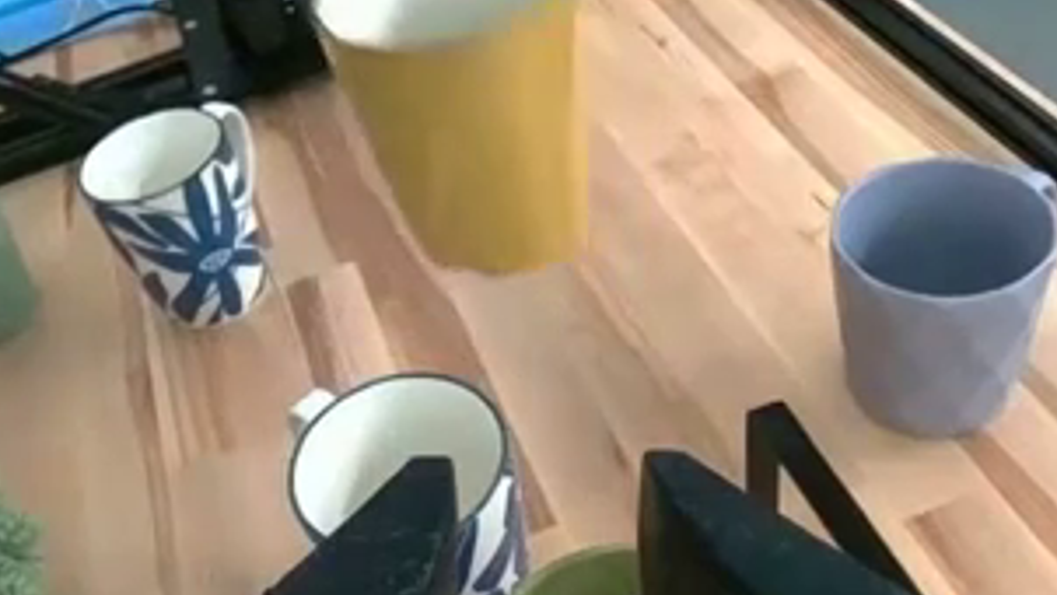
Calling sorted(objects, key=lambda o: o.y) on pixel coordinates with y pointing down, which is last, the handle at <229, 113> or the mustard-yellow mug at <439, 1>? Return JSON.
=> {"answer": "the handle"}
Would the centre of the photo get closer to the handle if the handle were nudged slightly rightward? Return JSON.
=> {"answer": "yes"}
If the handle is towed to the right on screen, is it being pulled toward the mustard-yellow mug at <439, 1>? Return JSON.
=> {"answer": "yes"}
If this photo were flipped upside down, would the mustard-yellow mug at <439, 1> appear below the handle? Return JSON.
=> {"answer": "yes"}
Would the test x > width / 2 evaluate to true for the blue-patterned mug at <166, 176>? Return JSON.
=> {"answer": "no"}
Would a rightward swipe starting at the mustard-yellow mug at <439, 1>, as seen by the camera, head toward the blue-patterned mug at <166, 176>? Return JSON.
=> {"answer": "no"}
